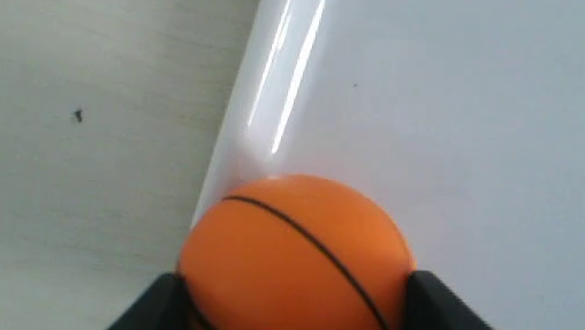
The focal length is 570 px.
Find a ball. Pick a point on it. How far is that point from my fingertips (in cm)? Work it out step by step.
Where the fingertips would meet: at (292, 316), depth ≈ 12.0 cm
Ball: at (295, 305), depth ≈ 10.6 cm
Forward = object depth - fingertip depth = 10.6 - 12.0 = -1.4 cm
Right of the fingertips ≈ 0.1 cm
Down from the fingertips ≈ -0.6 cm
Distance = √(forward² + right² + down²) = √((-1.4)² + 0.1² + (-0.6)²) = 1.5 cm
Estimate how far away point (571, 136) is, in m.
0.154
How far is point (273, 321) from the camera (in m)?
0.105
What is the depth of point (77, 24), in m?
0.149
